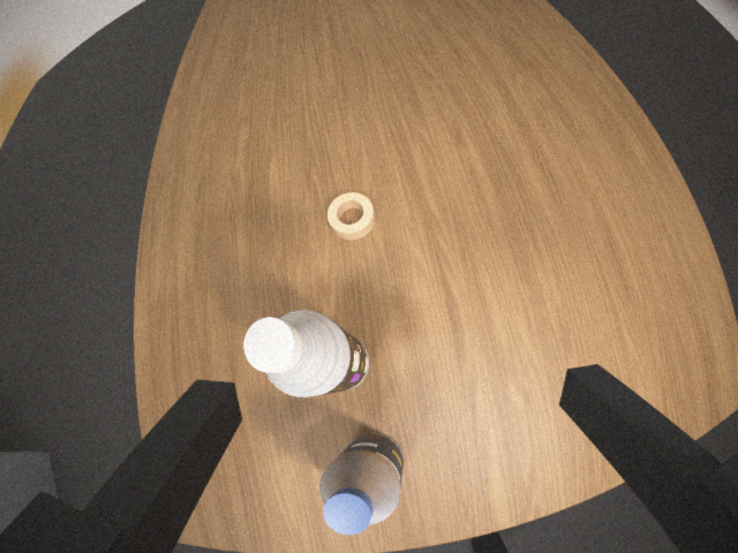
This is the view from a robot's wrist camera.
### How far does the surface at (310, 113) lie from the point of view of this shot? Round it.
The depth is 47 centimeters.

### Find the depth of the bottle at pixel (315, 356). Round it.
Roughly 20 centimeters.

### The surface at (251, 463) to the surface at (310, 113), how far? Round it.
Around 49 centimeters, point to point.

